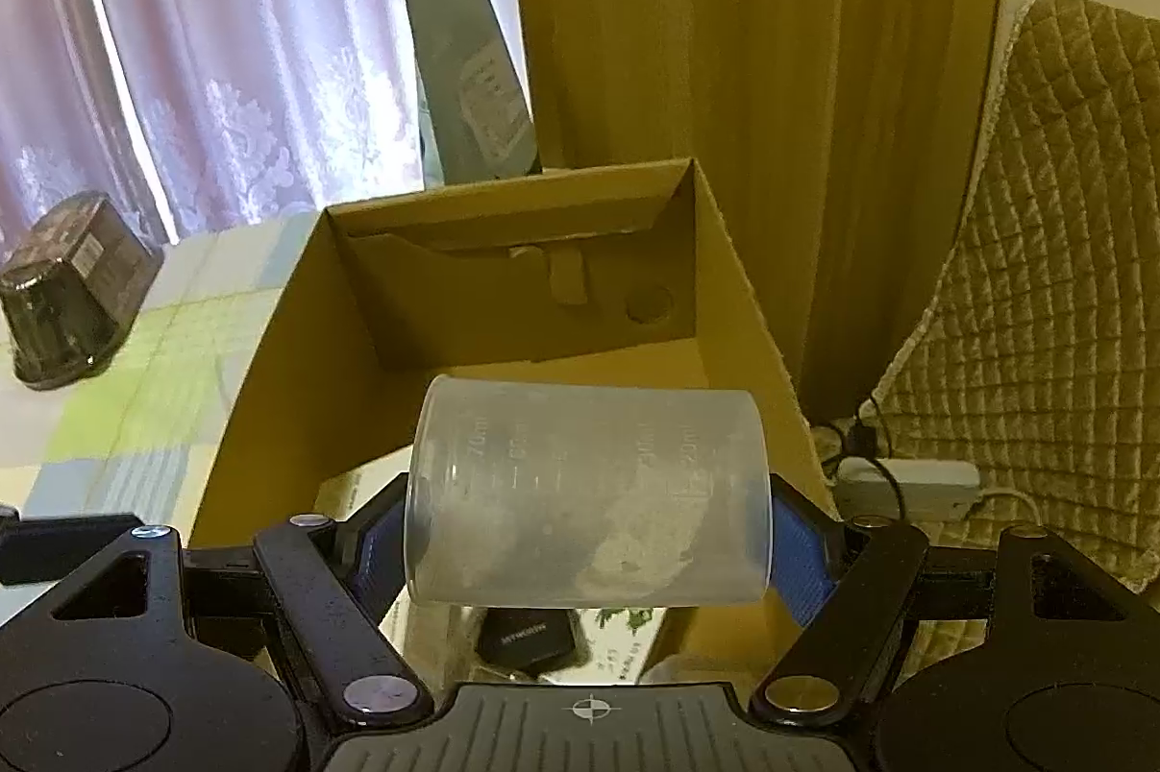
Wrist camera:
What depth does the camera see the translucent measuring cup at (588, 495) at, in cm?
Its depth is about 12 centimetres.
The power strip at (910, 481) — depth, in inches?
About 26 inches.
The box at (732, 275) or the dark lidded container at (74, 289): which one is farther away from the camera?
Looks like the dark lidded container.
